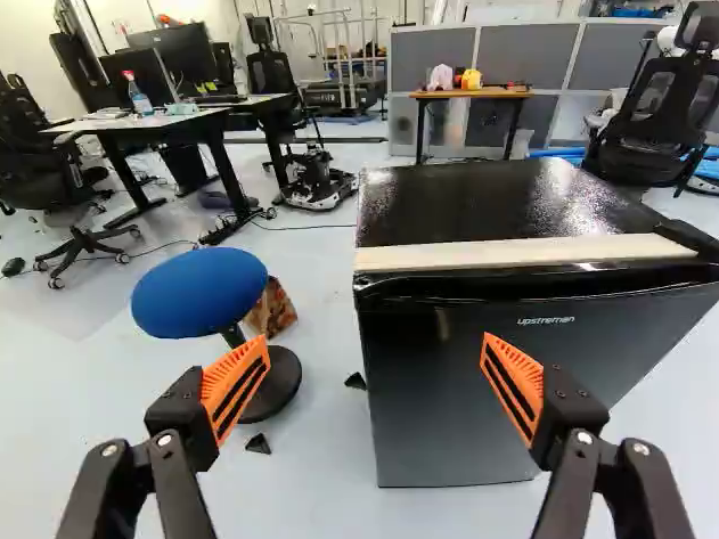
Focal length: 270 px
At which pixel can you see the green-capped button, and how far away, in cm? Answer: Not found
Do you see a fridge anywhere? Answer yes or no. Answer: Yes
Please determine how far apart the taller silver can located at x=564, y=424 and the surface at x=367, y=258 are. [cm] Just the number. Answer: Not in frame
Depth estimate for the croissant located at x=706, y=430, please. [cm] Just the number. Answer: No croissant in view
